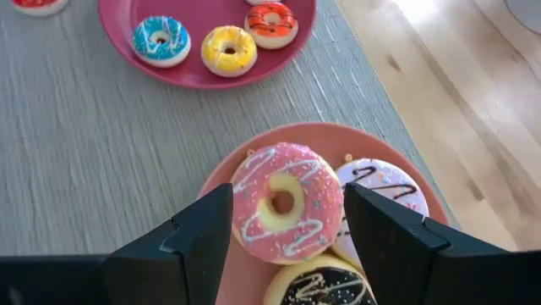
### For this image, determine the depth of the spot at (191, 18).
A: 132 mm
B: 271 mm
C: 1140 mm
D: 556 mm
B

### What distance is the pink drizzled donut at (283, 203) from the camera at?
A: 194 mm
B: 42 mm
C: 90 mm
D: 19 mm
A

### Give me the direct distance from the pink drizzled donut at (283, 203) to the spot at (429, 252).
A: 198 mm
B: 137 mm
B

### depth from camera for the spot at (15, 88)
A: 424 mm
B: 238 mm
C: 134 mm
B

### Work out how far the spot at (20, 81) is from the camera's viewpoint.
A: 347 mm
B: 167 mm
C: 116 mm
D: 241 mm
D

